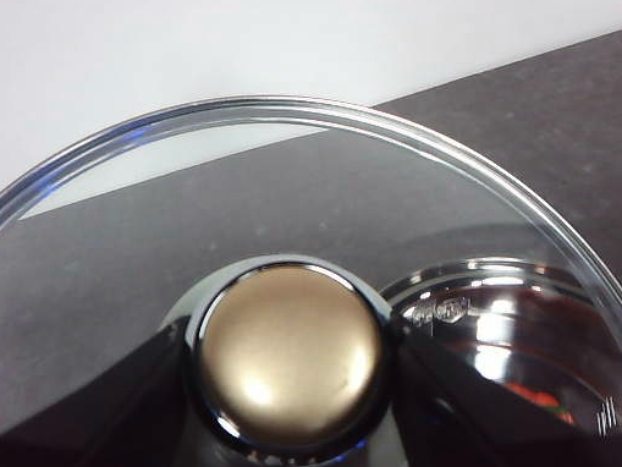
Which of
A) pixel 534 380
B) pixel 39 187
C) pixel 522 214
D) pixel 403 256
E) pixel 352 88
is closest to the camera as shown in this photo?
pixel 39 187

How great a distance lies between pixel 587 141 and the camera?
0.754m

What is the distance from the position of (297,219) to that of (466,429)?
0.648 meters

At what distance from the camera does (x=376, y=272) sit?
2.095ft

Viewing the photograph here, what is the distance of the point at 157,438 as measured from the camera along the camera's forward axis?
0.335 feet

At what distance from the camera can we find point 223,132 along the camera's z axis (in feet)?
2.760

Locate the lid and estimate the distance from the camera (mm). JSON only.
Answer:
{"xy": [257, 170], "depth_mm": 826}

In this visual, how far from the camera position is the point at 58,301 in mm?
684

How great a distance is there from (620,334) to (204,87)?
691 millimetres

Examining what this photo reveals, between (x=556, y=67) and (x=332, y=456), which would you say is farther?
(x=556, y=67)

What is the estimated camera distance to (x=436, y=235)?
66.5 centimetres

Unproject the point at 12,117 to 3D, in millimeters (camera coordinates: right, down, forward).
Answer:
(-395, -153, 722)

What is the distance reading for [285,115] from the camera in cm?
18.7

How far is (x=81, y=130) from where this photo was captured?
0.761 meters

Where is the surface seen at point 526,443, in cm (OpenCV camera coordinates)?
(2.8, 2.7, 7.5)

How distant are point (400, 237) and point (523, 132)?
26.9 cm

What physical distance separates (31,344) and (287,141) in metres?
0.462

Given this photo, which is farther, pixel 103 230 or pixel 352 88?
pixel 352 88
